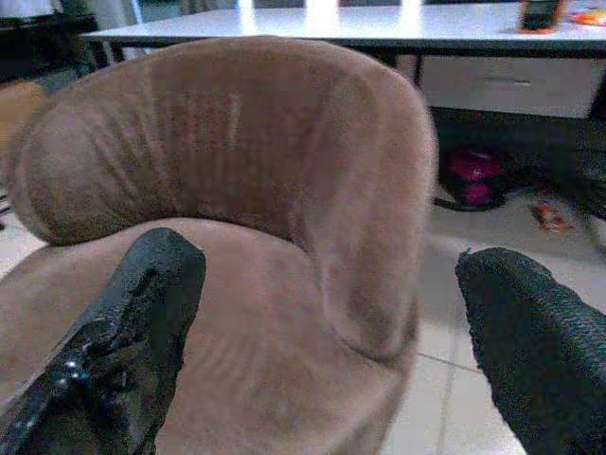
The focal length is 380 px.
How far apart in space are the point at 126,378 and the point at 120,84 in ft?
2.847

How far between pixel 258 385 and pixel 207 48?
656mm

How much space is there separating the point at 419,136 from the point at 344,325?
0.272 meters

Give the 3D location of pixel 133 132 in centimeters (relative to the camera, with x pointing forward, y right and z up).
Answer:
(79.8, -34.5, 19.1)

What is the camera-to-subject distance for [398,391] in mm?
547

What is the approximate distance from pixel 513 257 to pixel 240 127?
2.293 ft

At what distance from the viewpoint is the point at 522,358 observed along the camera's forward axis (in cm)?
7.7

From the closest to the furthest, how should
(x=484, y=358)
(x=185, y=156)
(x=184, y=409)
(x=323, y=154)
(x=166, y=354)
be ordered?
(x=166, y=354)
(x=484, y=358)
(x=184, y=409)
(x=323, y=154)
(x=185, y=156)

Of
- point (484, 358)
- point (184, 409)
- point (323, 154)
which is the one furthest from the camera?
point (323, 154)

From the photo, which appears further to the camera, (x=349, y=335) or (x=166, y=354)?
(x=349, y=335)

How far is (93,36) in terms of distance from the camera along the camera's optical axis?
1.052m

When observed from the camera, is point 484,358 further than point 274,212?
No

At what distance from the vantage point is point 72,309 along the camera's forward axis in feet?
2.020

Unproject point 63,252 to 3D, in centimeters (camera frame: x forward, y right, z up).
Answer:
(78.2, -48.2, -5.8)

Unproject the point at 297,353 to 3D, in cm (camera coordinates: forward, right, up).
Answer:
(53.4, -0.3, -18.0)

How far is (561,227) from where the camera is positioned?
1.293m

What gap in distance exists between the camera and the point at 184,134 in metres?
0.789

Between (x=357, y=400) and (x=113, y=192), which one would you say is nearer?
(x=357, y=400)

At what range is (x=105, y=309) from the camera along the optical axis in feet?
0.210

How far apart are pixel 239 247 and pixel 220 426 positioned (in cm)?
35.2

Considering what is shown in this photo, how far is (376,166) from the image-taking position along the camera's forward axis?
487 mm

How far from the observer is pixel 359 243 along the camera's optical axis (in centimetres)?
46.9

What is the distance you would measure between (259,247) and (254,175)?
14.1 cm
